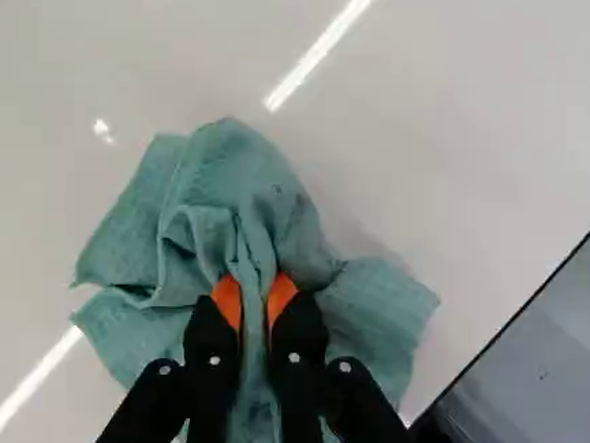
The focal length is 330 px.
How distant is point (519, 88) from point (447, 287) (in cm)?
12.6

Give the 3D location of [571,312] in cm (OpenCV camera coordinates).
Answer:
(69.6, 23.2, 91.0)

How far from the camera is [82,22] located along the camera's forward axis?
0.825 ft

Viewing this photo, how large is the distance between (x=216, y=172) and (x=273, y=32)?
0.131 m

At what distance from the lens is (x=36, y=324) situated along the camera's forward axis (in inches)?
8.81

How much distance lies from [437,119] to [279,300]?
0.156m

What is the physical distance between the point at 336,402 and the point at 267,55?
21.7 cm

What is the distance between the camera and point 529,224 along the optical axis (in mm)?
203

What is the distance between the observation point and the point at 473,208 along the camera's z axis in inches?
8.14

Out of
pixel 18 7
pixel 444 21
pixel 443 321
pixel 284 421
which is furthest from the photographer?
pixel 18 7

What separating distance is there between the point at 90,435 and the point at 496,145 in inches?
12.92

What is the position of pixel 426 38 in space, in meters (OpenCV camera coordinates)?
(0.082, -0.116, 0.221)

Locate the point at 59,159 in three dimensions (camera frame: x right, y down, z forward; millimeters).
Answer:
(-188, -50, 239)

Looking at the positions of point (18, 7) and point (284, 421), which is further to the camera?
point (18, 7)

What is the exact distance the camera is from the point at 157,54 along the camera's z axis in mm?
241

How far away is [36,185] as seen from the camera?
0.780 feet

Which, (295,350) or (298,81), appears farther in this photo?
(298,81)

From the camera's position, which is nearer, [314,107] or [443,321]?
[443,321]

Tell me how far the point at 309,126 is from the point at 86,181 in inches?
6.82

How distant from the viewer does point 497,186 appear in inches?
8.15

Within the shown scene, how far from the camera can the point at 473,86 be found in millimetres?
215

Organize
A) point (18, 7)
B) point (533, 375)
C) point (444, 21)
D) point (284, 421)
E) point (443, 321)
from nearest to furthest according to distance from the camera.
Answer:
point (284, 421) → point (443, 321) → point (444, 21) → point (18, 7) → point (533, 375)

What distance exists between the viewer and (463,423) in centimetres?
89.6
